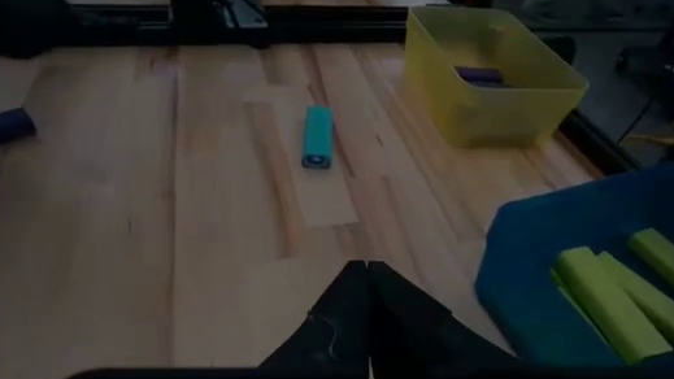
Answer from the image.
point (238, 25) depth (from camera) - 0.51 m
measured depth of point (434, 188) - 0.36 m
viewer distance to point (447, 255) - 0.31 m
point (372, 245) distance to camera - 0.31 m
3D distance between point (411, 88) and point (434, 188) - 0.17 m
